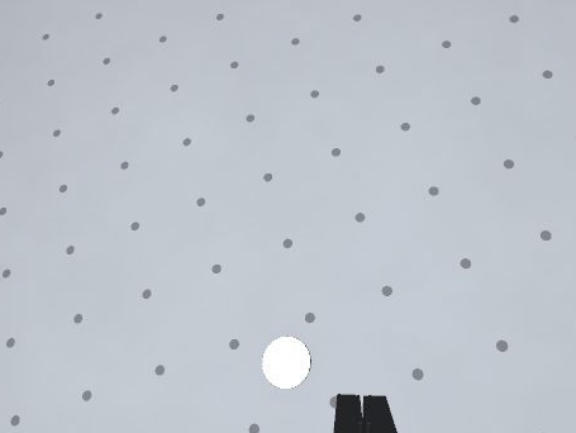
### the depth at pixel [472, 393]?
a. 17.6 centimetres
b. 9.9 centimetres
a

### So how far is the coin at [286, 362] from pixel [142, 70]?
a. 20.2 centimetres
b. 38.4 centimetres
a

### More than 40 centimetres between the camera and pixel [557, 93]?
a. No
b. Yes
a

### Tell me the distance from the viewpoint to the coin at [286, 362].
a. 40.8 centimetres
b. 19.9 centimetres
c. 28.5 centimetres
b

